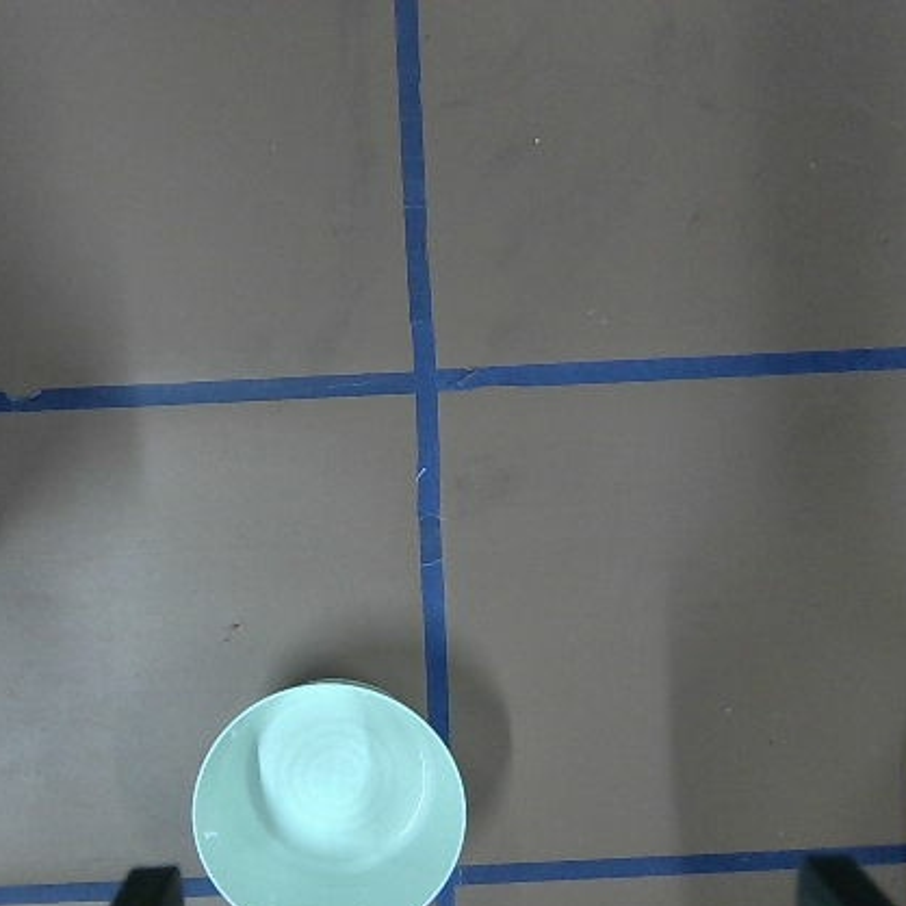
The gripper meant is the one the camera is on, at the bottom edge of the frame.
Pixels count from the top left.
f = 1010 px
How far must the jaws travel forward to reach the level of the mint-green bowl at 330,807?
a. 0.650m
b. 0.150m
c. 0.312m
c. 0.312m
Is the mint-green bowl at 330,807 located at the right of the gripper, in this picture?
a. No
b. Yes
a. No
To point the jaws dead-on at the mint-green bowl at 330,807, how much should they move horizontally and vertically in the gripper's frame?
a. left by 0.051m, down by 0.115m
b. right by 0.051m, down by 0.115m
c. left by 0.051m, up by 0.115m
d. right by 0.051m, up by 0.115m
a. left by 0.051m, down by 0.115m
